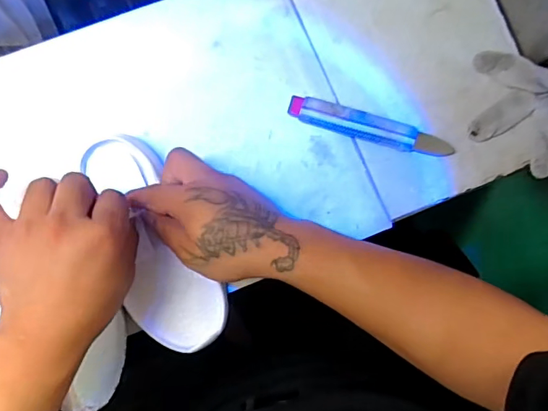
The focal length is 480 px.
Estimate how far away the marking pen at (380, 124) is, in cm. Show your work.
Opposite edges: (289, 105), (455, 151)
Actual size parallel to the image plane: about 17.0 cm
Apparent size = sqrt((455 - 289)^2 + (151 - 105)^2) = 172 px
Distance from the camera = focal length * actual size / apparent size = 480 * 17.0 / 172 = 47.4 cm
